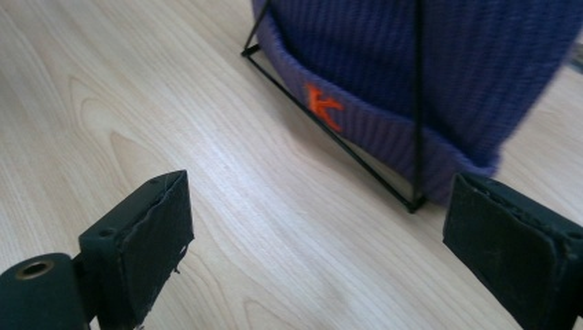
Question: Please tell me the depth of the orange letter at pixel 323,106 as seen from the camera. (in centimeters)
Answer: 20.1 cm

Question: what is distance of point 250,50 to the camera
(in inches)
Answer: 10.4 in

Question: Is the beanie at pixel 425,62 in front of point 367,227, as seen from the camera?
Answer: yes

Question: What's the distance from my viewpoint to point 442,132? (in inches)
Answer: 6.1 in

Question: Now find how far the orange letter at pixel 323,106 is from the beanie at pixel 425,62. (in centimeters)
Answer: 7.4 cm

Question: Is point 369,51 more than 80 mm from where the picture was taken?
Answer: yes

